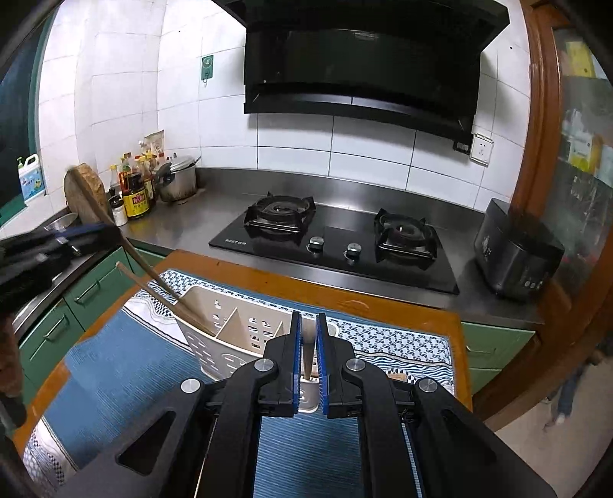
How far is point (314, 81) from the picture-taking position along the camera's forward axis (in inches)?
25.95

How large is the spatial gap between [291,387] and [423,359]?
0.377m

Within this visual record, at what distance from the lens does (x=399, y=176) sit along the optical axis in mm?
855

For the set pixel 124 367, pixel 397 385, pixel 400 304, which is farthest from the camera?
pixel 400 304

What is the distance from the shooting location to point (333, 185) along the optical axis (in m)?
0.932

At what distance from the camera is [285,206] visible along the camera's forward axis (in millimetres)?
816

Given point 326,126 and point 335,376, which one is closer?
point 335,376

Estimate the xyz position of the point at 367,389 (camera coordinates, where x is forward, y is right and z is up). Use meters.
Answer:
(0.067, 0.020, -0.042)

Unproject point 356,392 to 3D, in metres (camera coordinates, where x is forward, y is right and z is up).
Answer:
(0.070, 0.017, -0.044)

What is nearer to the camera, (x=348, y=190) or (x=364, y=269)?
(x=364, y=269)

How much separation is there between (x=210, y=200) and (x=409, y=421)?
1078mm

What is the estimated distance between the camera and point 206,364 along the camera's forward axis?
295mm

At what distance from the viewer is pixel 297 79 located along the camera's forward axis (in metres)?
0.668

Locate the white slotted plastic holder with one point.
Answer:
[215,329]

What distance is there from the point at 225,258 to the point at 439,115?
87.7 cm

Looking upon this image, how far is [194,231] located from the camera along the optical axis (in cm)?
75.1

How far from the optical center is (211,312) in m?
0.302

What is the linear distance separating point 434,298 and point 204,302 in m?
0.523
